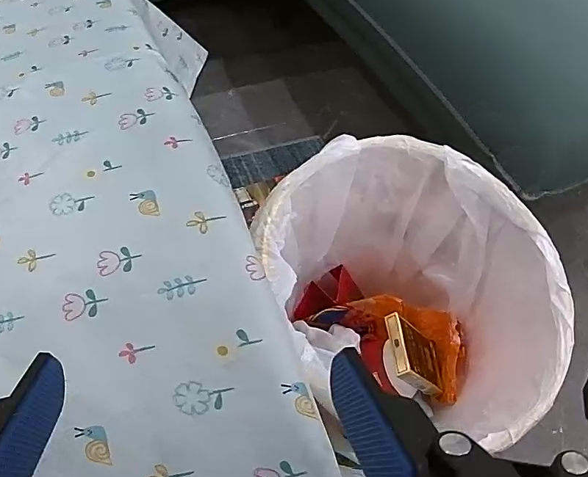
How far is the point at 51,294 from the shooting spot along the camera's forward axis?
208 mm

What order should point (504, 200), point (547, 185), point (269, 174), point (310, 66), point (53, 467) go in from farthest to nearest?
point (310, 66) > point (269, 174) > point (547, 185) > point (504, 200) > point (53, 467)

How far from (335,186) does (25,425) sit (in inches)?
12.16

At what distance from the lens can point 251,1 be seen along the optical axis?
116.3 cm

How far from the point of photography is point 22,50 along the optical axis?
1.035 feet

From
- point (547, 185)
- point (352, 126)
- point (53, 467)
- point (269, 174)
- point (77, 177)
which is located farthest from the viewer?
point (352, 126)

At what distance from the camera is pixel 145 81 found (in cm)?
29.9

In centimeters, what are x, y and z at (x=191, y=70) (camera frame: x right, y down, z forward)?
(-12.1, -21.1, 52.6)

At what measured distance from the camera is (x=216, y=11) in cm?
111.8

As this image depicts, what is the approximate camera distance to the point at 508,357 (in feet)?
1.153

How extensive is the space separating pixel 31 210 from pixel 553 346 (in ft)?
1.198

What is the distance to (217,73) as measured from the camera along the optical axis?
98.3 centimetres

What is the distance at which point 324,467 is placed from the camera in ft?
0.604

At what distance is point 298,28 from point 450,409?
3.365 ft

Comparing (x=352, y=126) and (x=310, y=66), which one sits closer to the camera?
(x=352, y=126)

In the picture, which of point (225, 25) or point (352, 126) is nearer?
point (352, 126)

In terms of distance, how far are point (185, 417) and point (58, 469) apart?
0.064m

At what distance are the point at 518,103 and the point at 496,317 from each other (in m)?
0.270

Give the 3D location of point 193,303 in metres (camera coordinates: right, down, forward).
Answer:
(-0.049, 0.032, 0.217)

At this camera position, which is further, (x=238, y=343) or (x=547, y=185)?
(x=547, y=185)

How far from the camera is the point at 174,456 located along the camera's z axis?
0.177 m

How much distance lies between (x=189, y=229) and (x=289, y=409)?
0.109 meters

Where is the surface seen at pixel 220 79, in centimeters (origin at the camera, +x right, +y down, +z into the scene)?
(-15.5, -36.0, 97.0)
